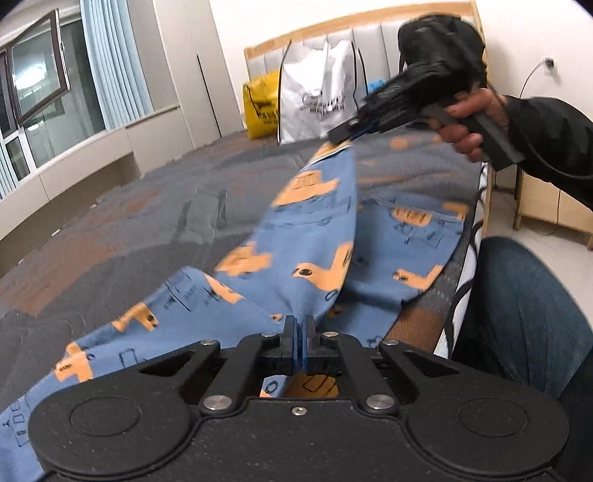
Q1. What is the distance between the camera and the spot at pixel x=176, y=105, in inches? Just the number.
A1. 65.7

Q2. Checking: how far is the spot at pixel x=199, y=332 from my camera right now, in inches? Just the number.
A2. 7.8

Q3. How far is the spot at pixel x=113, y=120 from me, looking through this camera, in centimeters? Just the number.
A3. 163.0

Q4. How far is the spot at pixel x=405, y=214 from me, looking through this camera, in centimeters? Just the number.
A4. 29.7

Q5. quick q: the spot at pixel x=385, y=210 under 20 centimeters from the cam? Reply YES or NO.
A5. NO

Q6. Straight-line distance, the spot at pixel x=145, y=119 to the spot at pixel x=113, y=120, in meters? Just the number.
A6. 0.465

